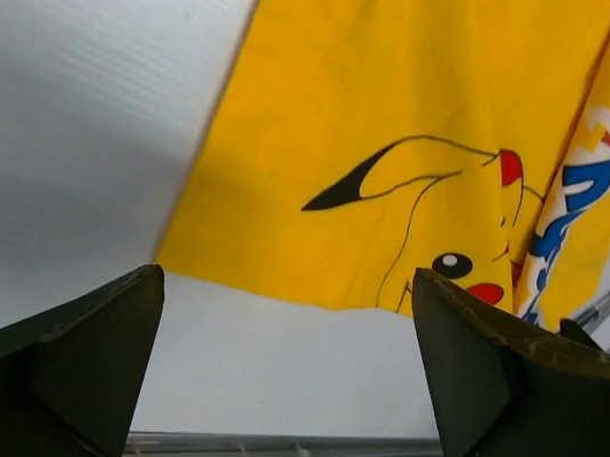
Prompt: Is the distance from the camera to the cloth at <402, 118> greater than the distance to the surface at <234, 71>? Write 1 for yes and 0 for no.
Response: 1

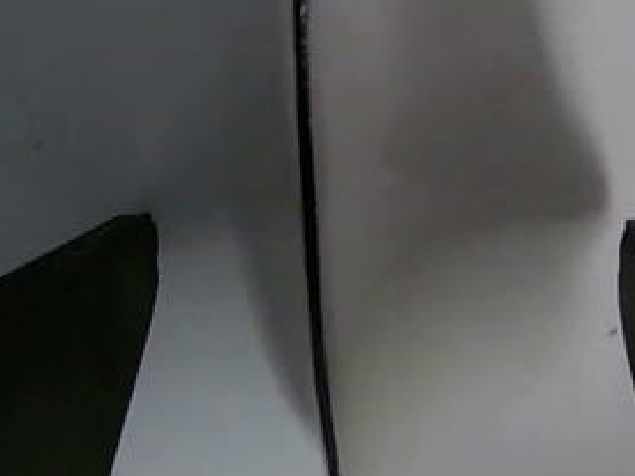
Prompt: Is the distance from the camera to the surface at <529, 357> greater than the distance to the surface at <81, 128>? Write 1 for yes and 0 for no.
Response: 1

